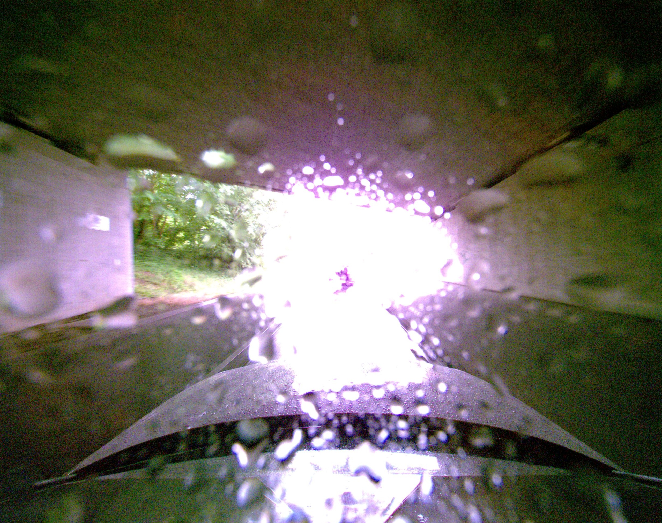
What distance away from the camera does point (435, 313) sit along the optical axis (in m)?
6.54

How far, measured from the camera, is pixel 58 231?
6936 millimetres

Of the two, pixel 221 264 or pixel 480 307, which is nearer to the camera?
pixel 480 307

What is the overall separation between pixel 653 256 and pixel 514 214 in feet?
14.0

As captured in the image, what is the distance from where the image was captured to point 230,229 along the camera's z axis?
15911 millimetres

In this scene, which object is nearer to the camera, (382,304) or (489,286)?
(382,304)

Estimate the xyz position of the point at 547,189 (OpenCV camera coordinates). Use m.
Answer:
(6.56, -2.15, 7.48)

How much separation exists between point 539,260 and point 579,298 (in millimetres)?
1648

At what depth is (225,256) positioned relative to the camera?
64.5 feet

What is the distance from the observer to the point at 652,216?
5004mm

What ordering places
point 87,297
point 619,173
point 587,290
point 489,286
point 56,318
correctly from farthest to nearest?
point 489,286, point 87,297, point 56,318, point 587,290, point 619,173

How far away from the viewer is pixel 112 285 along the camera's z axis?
8.50m

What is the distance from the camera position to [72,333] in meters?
5.53

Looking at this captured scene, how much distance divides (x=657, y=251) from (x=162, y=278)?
17.1 meters

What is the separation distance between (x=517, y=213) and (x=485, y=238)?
2.07m

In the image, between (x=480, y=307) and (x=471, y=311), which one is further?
(x=480, y=307)

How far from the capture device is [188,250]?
17.6 m

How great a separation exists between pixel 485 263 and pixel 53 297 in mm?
14661

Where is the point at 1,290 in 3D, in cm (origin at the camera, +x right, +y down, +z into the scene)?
(-734, 65, 574)

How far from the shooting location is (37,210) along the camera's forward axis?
6455 millimetres

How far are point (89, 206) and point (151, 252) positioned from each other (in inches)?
306

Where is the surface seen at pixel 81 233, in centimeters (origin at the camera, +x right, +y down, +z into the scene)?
(-744, -83, 765)

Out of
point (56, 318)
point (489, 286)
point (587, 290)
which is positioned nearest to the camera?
point (587, 290)
